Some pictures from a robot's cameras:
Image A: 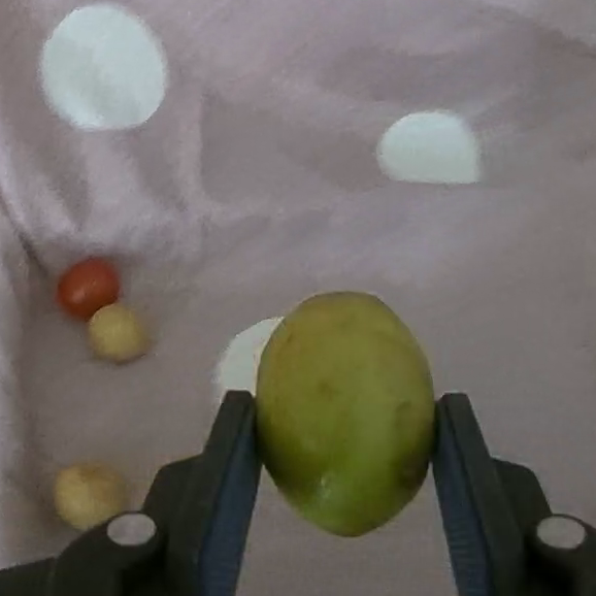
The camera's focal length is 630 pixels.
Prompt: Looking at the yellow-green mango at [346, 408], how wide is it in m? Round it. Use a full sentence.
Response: The span of the yellow-green mango at [346, 408] from edge to edge is 0.03 meters.

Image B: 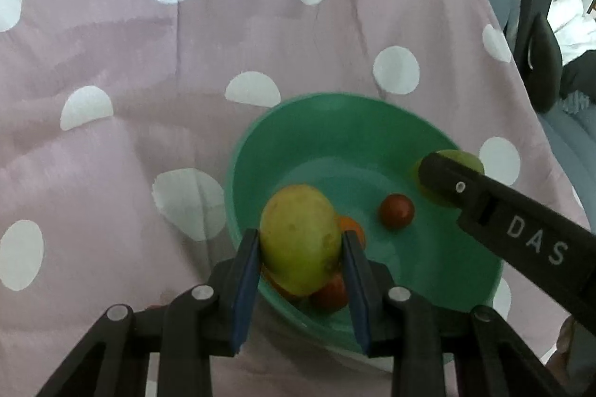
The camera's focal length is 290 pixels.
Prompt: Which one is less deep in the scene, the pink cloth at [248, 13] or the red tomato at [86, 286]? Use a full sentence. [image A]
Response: Of the red tomato at [86, 286] and the pink cloth at [248, 13], the one nearer the lens is the red tomato.

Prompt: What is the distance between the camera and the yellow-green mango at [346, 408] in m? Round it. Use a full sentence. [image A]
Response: Along the camera's viewing axis, the yellow-green mango at [346, 408] is 0.10 meters out.

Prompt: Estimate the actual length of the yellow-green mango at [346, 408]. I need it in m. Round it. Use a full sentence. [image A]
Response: Based on the photo, the length of the yellow-green mango at [346, 408] is estimated at 0.05 meters.

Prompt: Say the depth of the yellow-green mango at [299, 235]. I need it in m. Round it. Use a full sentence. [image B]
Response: From where the picture was taken, the yellow-green mango at [299, 235] is about 0.10 meters away.

